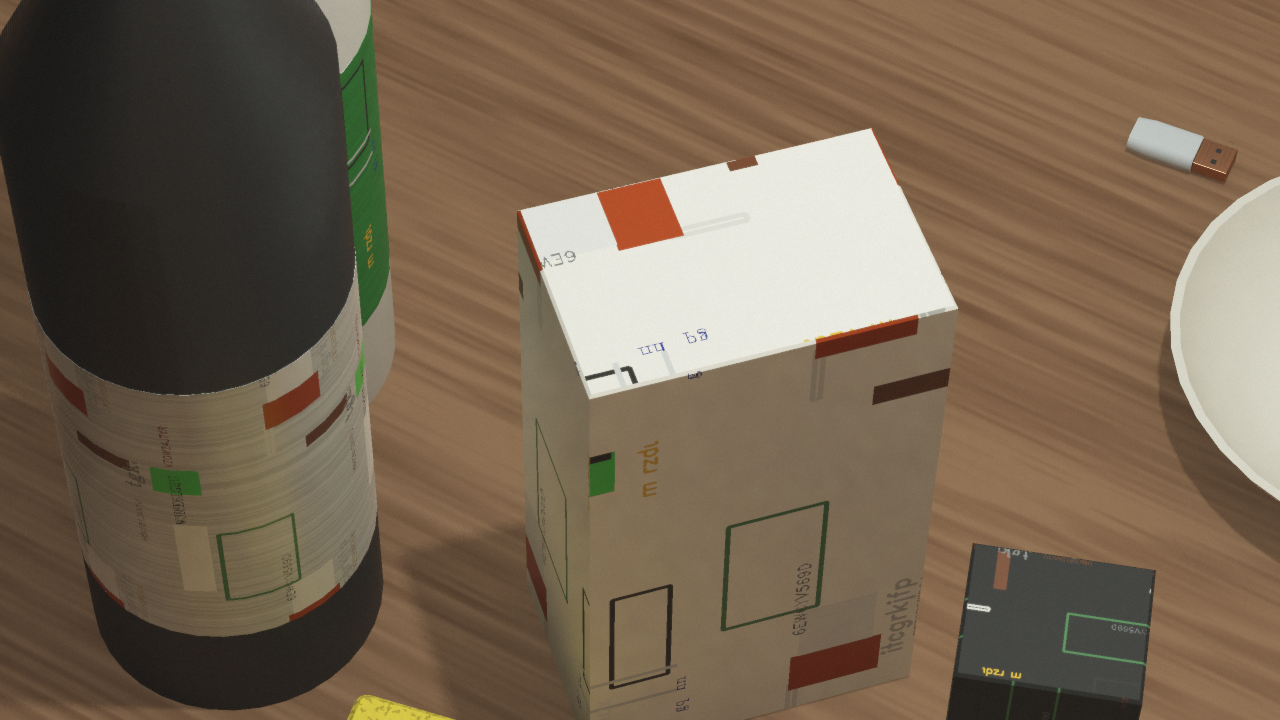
[request] Measured from the camera, is the box @ x=731, y=432 farther than the plug @ x=1181, y=149? (yes/no)
[reply] no
[request] Depth reading at point x=973, y=557?
[reply] 84.6 cm
[request] How far is point x=378, y=266 from where the picture was taken?
[reply] 106.3 cm
[request] Depth to point x=269, y=554, please.
[reply] 97.2 cm
[request] Estimate the true distance between point x=1258, y=345 and the box @ x=731, y=432.
[reply] 26.4 cm
[request] camera to point x=227, y=246 distance pls
[reply] 86.5 cm
[request] Check whether point x=831, y=113 lies at a greater depth than point x=341, y=6. (yes/no)
[reply] yes
